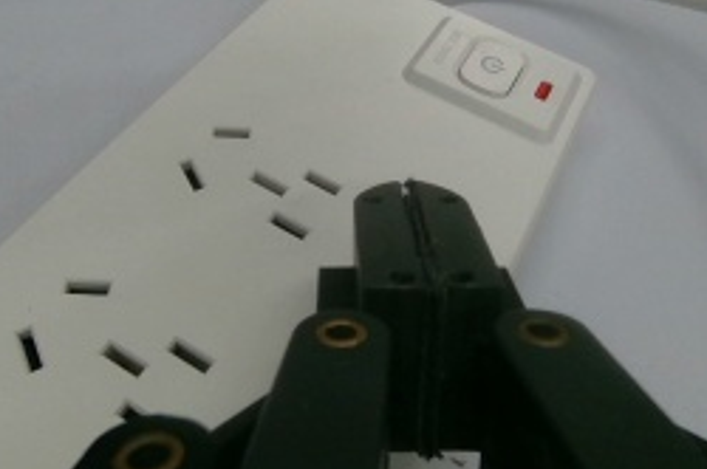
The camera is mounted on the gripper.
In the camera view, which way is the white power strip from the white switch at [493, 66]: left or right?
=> Left.
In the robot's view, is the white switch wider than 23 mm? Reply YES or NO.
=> NO.
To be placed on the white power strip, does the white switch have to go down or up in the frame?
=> Down.
